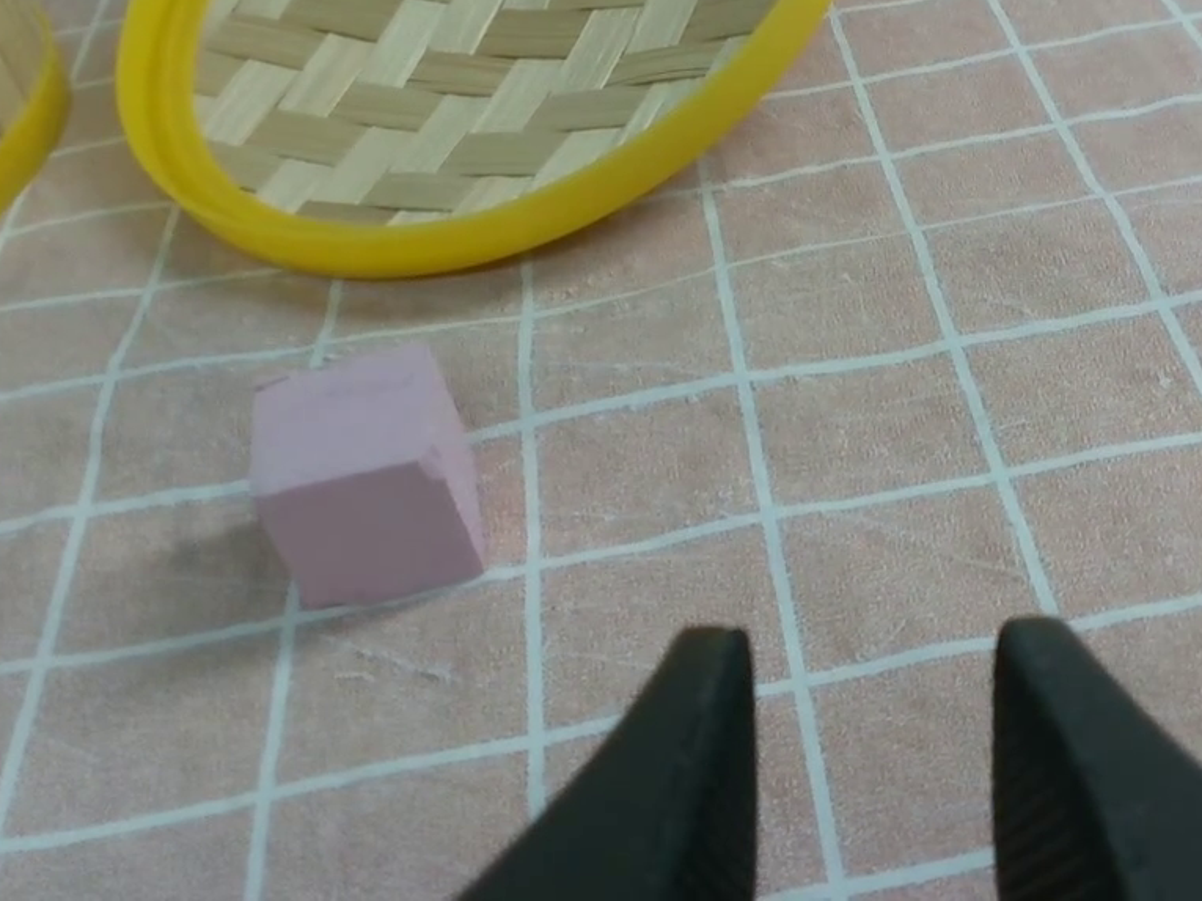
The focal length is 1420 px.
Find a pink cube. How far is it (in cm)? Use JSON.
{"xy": [359, 434], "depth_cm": 26.9}
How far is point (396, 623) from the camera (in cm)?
28.0
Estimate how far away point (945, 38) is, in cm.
42.0
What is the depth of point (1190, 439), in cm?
29.2
